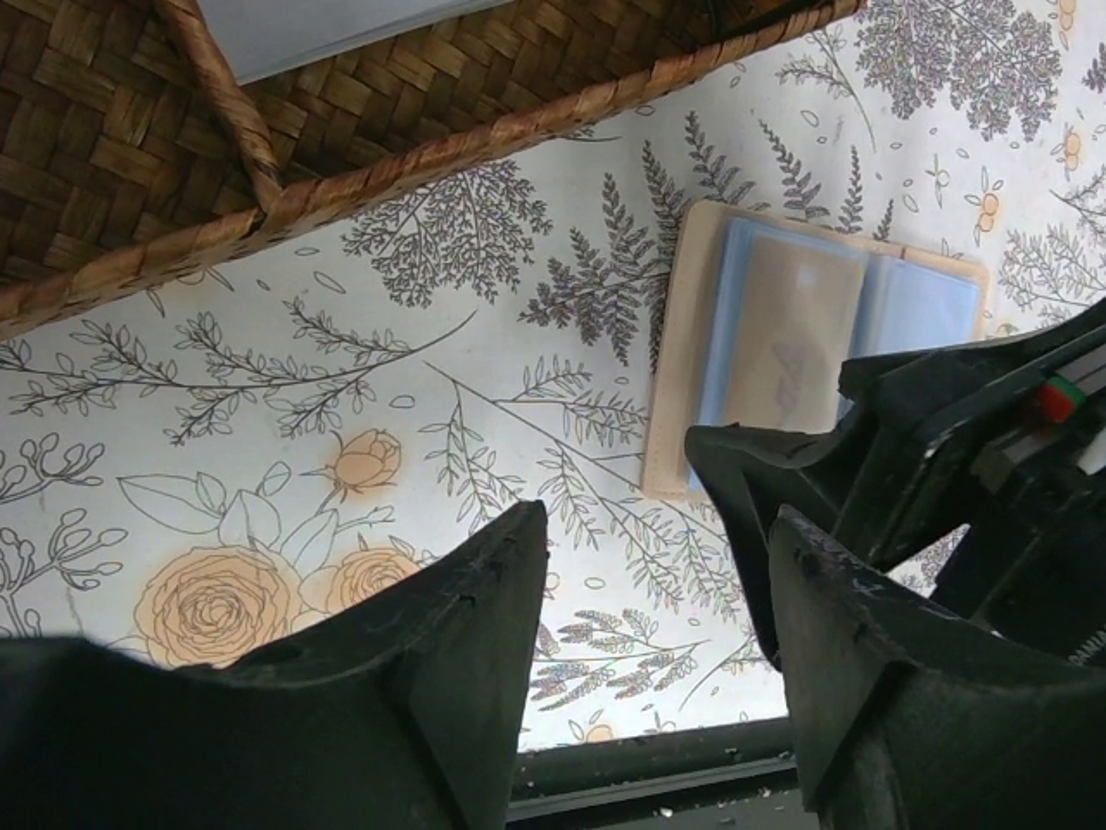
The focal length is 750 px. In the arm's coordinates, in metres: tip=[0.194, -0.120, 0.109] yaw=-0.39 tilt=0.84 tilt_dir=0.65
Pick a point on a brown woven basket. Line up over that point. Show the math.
Brown woven basket: at (125, 172)
Where the gripper would land: (504, 433)
Error right in the picture ≈ -0.091 m
Error up in the picture ≈ 0.073 m
Picture right, in the arm's axes = (cos(yaw), sin(yaw)) = (cos(-0.39), sin(-0.39)) = (0.925, -0.380)
Picture up, in the arm's axes = (-sin(yaw), cos(yaw)) = (0.380, 0.925)
Move = error right × picture right + error up × picture up = -0.091 × (0.925, -0.380) + 0.073 × (0.380, 0.925) = (-0.056, 0.102) m
New position = tip + move = (0.194, -0.120) + (-0.056, 0.102) = (0.138, -0.018) m
Distance to move = √((-0.056)² + 0.102²) = 0.116 m
Already lined up (within 0.02 m)? 0.116 ≥ 0.02, so no
